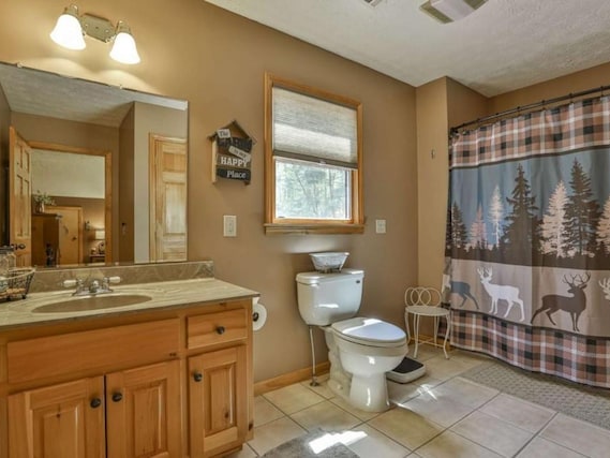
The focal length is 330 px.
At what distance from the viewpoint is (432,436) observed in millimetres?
1758

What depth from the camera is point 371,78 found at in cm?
279

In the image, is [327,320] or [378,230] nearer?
[327,320]

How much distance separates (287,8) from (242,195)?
1.15 m

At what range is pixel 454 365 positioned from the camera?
2.65 m

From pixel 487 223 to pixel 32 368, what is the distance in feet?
9.64

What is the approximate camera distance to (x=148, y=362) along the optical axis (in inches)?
50.0

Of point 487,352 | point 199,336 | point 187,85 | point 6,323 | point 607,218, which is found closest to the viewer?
point 6,323

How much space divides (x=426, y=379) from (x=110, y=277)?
2.14 metres

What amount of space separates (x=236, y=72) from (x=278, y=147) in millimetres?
524

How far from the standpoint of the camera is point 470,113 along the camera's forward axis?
3.20m

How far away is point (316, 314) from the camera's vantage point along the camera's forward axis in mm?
2200

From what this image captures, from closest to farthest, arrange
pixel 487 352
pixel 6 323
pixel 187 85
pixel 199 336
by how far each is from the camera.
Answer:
1. pixel 6 323
2. pixel 199 336
3. pixel 187 85
4. pixel 487 352

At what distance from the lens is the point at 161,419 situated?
1300 millimetres

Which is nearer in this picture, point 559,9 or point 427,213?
point 559,9

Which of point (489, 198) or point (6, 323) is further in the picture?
point (489, 198)

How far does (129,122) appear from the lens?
67.7 inches

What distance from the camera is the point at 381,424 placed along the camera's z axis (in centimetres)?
186

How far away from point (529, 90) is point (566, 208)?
1.41m

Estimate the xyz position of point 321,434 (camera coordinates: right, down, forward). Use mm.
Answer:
(81, 1075, 1749)

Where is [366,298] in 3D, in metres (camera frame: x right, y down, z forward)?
(0.49, 0.57, 2.73)

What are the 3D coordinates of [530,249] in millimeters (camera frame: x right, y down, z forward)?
(1643, 149, 2516)

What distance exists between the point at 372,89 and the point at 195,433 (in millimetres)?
2666
